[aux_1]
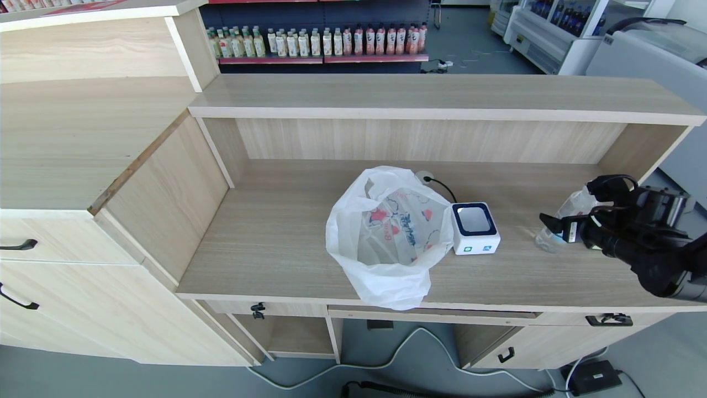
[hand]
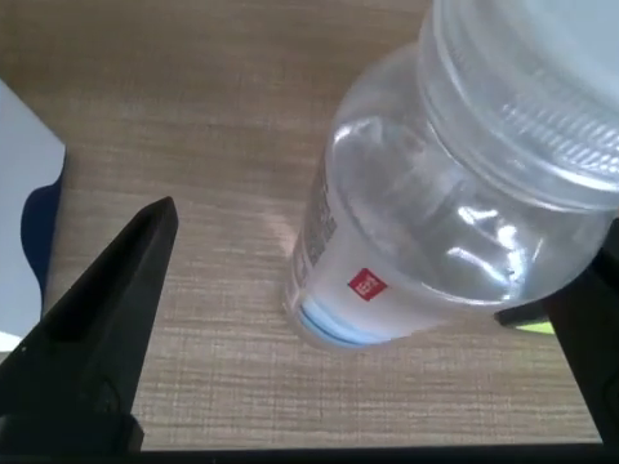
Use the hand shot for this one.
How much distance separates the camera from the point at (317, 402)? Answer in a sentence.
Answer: Along the camera's viewing axis, the point at (317, 402) is 21.0 cm out.
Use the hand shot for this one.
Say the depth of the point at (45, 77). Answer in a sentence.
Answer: From where the picture was taken, the point at (45, 77) is about 25.6 cm away.
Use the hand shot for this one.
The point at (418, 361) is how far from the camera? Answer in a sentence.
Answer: The camera sees the point at (418, 361) at a depth of 22.4 cm.
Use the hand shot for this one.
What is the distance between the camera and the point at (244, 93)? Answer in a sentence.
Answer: The point at (244, 93) is at a depth of 27.1 cm.
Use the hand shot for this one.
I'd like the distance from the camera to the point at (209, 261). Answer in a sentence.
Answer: From the look of it, the point at (209, 261) is 22.8 cm from the camera.
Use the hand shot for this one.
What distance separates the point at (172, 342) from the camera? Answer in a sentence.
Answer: From where the picture was taken, the point at (172, 342) is about 21.0 cm away.
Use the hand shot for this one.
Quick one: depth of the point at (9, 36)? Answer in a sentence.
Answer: The z-distance from the camera to the point at (9, 36) is 26.4 cm.
